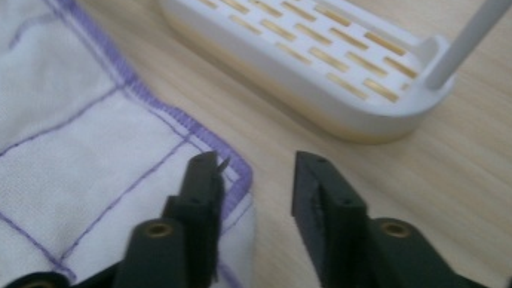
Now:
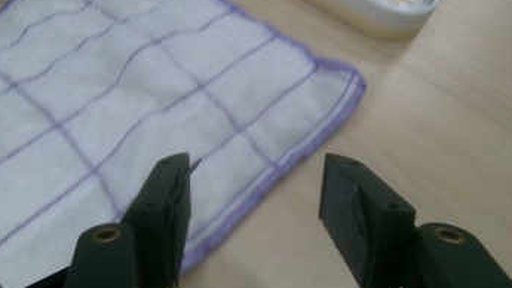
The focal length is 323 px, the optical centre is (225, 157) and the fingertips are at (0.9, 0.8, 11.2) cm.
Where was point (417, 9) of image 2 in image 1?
[405, 111]
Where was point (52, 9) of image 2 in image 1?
out of view
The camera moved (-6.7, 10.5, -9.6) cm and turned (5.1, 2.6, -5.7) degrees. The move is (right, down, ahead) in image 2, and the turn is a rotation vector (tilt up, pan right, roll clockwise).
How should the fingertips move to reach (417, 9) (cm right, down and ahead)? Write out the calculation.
In image 1: (405, 111)
Lens distortion: small
Without the rotation = (405, 111) rotated by (-5.1, -2.6, 5.7) degrees = (387, 158)
Disparity in y = 158 - 9 = 149 px
Pixels from centre = 158 - 157 = 1 px
Depth = (focal length × move down - pixels from centre × move ahead) / disparity = (323 × 10.5 - 1 × (-9.6)) / 149 = (3391.5 - (-9.6)) / 149 = 3401.1 / 149 = 22.8 cm
Right of the camera ≈ 13.7 cm
Down from the camera ≈ -10.5 cm
Offset = (right, down, depth) - fingertips = (13.7, -10.5, 22.8) - (0.9, 0.8, 11.2) = (12.8, -11.3, 11.6) cm
Would closing now pinch that exact spot? no
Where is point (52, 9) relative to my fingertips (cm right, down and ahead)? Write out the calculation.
In image 1: out of view, so can't triangulate
Depth ≈ 25.6 cm
Right of the camera = (x - centre x) × depth / focal length = (52 - 225) × 25.6 / 323 = -13.7 cm
Down from the camera = (y - centre y) × depth / focal length = (9 - 157) × 25.6 / 323 = -11.7 cm
Offset = (right, down, depth) - fingertips = (-13.7, -11.7, 25.6) - (0.9, 0.8, 11.2) = (-14.6, -12.5, 14.4) cm
Would closing now pinch that exact spot? no
